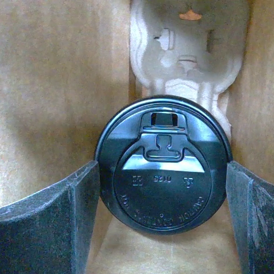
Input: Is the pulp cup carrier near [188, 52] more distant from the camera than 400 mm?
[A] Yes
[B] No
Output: [B]
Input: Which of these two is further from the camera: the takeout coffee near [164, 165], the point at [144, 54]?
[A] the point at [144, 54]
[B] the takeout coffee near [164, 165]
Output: [A]
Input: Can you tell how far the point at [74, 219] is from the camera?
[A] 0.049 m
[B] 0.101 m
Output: [B]
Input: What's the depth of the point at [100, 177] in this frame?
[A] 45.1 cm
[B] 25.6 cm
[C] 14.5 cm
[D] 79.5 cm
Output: [C]
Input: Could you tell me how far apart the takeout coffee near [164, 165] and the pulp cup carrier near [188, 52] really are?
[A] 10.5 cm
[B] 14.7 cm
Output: [B]
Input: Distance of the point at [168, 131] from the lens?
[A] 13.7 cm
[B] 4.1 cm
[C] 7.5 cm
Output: [A]
